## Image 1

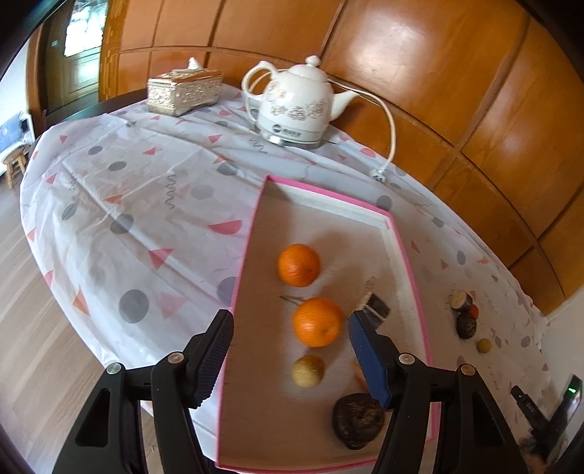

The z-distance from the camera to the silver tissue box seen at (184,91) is 15.4 inches.
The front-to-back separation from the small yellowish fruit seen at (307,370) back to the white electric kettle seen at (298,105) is 9.0 inches.
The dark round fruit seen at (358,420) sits 4.6 inches from the camera.
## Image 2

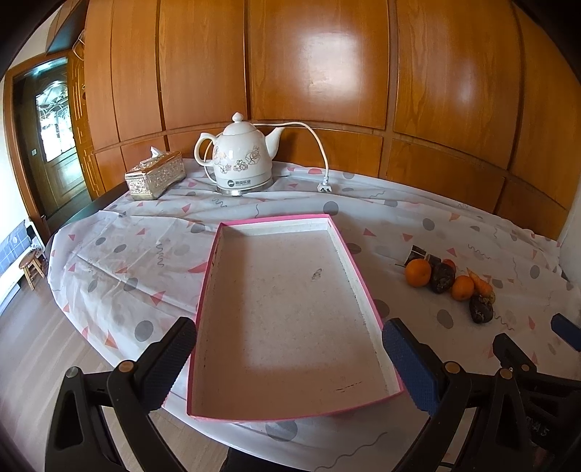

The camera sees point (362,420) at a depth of 6.2 inches.
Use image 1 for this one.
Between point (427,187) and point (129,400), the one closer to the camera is point (129,400).
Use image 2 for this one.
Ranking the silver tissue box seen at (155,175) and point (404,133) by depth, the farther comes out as the silver tissue box seen at (155,175).
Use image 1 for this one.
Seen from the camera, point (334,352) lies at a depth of 7.0 inches.
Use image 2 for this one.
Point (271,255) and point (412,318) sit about 8.7 inches from each other.
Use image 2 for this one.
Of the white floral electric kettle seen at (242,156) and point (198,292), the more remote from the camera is the white floral electric kettle seen at (242,156).
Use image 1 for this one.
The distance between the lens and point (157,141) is 12.9 inches.
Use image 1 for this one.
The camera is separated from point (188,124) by 15.2 inches.
